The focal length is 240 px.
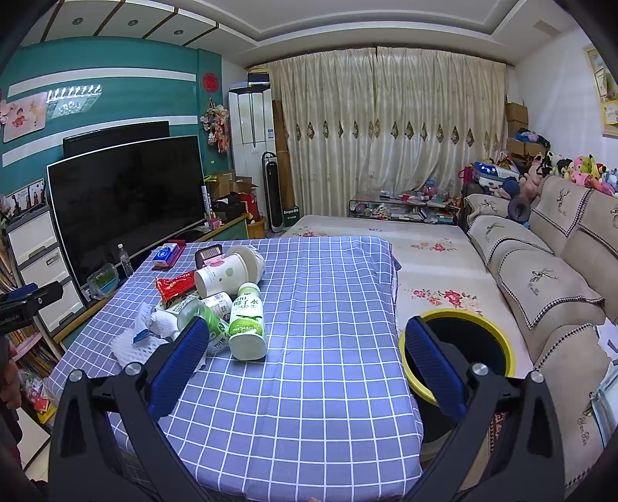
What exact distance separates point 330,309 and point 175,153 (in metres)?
1.966

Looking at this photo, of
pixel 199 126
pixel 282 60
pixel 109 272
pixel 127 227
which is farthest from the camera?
pixel 282 60

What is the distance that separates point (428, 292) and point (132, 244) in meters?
2.027

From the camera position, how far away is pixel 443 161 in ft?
7.536

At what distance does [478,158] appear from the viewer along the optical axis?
207.8cm

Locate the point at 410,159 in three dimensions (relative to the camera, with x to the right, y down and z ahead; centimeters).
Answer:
(121.6, -109.8, 245.3)

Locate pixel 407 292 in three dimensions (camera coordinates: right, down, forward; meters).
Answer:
(0.565, 0.223, 1.242)

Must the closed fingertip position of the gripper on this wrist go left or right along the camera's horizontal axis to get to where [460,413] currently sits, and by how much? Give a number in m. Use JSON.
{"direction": "right", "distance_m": 0.046}

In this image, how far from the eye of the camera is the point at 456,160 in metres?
2.221

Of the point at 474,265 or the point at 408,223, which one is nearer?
the point at 474,265

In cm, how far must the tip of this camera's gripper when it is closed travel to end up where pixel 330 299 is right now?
28.9

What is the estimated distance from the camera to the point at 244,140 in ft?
7.880

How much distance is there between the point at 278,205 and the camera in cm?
263.1

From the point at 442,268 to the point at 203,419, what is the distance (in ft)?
5.291

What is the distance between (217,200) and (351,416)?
2185 millimetres

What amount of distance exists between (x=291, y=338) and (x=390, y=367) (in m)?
0.148

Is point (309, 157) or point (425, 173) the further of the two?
point (309, 157)

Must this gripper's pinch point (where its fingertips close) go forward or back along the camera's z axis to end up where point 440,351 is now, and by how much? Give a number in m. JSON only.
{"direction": "back", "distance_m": 0.056}

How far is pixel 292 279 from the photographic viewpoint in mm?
484

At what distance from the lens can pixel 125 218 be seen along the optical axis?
4.414ft

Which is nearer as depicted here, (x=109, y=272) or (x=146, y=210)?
(x=109, y=272)

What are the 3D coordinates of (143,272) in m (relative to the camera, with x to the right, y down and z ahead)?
(-0.453, 0.054, 0.545)

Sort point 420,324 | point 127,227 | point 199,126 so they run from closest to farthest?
point 420,324
point 127,227
point 199,126

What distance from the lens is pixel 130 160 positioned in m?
1.286

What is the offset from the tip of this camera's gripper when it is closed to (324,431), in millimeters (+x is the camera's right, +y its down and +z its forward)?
(18, 151, 70)

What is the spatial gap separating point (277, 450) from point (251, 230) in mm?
2355

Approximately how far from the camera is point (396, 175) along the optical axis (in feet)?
8.592
